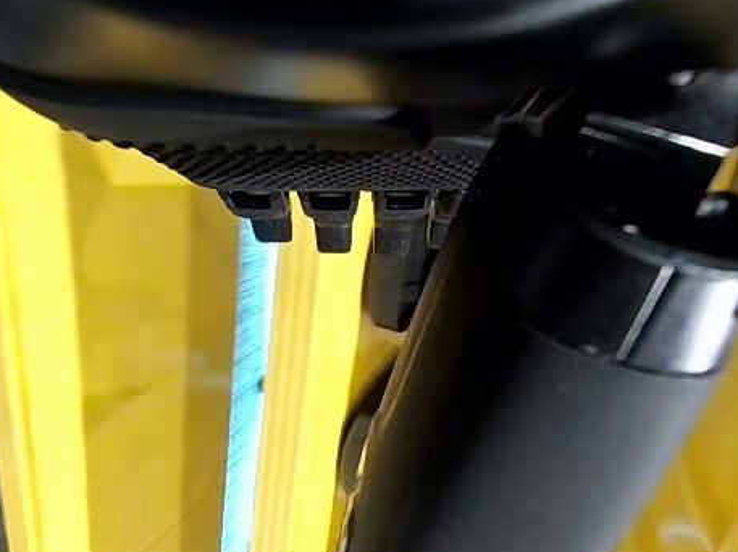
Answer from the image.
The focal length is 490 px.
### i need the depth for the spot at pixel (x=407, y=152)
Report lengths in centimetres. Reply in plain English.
In this image, the depth of the spot at pixel (x=407, y=152) is roughly 8.0 cm.

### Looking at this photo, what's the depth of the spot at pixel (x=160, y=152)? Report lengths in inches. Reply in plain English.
The spot at pixel (x=160, y=152) sits 3.2 in from the camera.

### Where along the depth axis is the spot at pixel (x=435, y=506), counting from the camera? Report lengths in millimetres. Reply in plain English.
Measured from the camera, the spot at pixel (x=435, y=506) is 70 mm away.

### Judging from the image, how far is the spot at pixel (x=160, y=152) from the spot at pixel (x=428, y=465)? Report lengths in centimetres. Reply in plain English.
The segment joining the spot at pixel (x=160, y=152) and the spot at pixel (x=428, y=465) has a length of 6.6 cm.

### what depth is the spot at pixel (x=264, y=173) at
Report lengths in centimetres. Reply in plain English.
From the viewpoint of this photo, the spot at pixel (x=264, y=173) is 9.4 cm away.

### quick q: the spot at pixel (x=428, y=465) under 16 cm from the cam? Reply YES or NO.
YES

